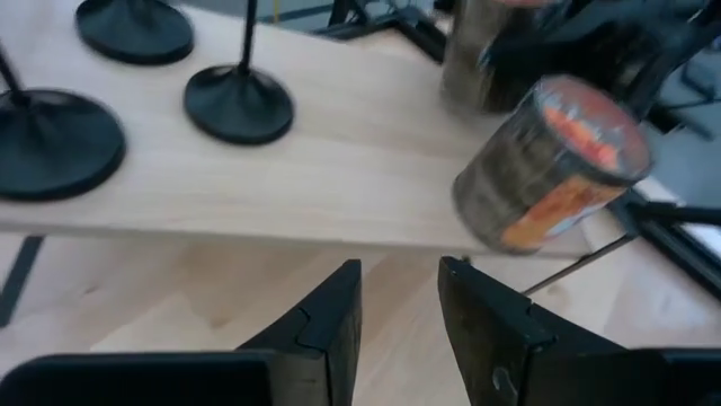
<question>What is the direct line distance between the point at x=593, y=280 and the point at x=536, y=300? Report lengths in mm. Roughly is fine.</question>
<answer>112</answer>
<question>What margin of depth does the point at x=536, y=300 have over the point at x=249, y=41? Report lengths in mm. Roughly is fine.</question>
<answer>225</answer>
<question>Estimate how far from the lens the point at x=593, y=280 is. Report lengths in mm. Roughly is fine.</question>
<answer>476</answer>
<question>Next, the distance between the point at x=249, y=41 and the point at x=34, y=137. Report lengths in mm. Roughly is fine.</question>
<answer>111</answer>
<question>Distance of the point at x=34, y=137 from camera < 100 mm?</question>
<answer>no</answer>
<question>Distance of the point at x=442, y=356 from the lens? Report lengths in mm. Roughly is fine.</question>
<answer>346</answer>
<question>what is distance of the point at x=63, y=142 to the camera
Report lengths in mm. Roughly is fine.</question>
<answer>168</answer>
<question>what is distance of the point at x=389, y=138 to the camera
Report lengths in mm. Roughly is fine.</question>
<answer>271</answer>
